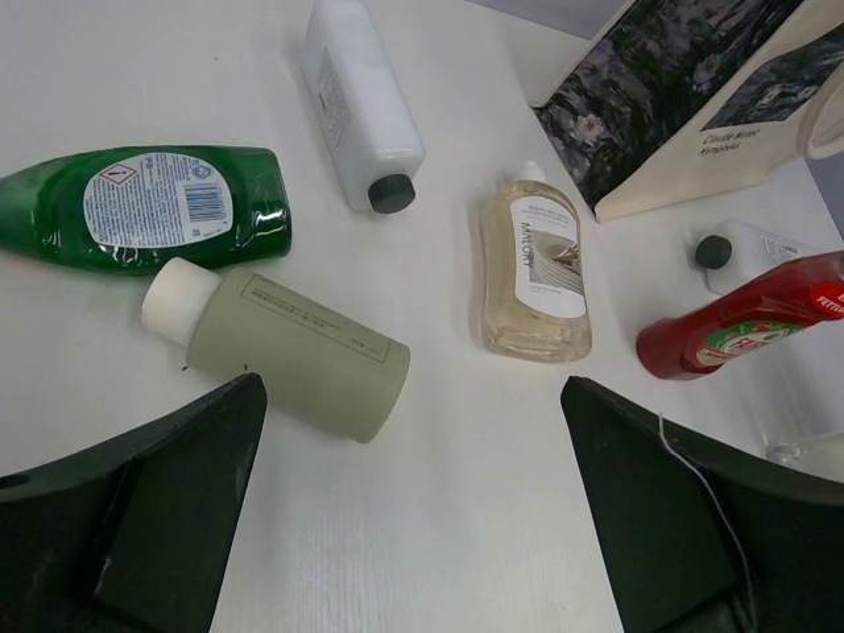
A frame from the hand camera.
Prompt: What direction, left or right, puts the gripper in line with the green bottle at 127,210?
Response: Left

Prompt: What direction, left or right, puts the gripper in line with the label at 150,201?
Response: Left

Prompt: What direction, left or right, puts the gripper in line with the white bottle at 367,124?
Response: Left

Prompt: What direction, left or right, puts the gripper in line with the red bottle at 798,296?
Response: Right

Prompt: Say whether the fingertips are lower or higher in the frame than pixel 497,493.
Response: Higher

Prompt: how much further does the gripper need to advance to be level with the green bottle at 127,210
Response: ~17.0 centimetres

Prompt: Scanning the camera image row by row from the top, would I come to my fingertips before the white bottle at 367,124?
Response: No

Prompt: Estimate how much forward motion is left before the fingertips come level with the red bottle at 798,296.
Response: ~17.0 centimetres

